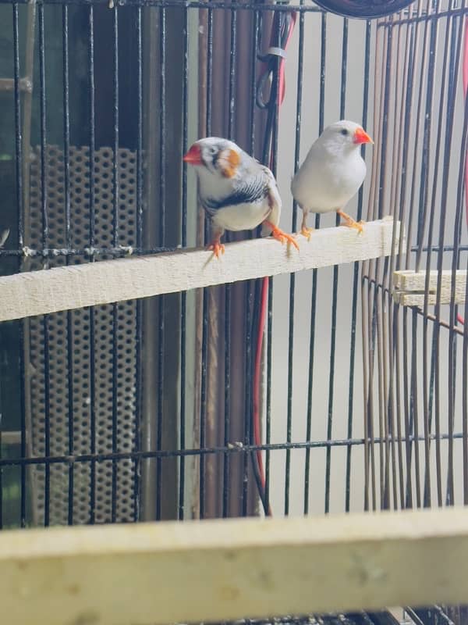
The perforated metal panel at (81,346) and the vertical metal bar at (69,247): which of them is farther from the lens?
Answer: perforated metal panel
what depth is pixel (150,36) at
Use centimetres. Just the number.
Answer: 103.4
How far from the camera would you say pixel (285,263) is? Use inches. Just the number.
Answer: 32.2
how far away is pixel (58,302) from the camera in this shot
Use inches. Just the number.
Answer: 29.6
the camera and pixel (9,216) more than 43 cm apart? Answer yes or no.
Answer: yes
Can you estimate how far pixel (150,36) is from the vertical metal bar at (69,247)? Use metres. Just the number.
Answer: 0.245
